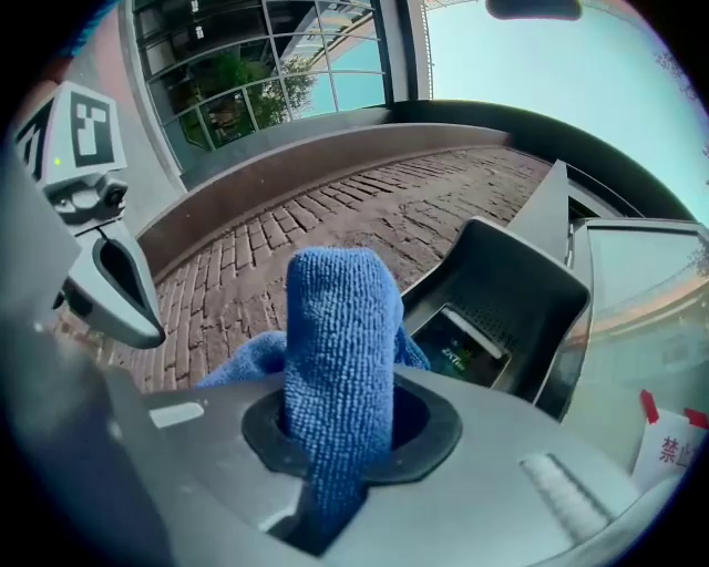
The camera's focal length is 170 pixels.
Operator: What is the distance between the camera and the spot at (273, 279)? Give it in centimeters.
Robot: 40.7 cm from the camera.
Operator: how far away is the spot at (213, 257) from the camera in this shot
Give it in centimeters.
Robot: The camera is 55.0 cm from the spot at (213, 257).
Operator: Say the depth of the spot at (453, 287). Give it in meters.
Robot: Its depth is about 0.147 m.
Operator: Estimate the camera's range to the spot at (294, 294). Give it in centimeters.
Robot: Around 6.5 cm.
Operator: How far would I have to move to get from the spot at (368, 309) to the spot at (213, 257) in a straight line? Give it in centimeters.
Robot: Roughly 76.6 cm in a straight line.
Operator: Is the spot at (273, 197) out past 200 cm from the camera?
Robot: no
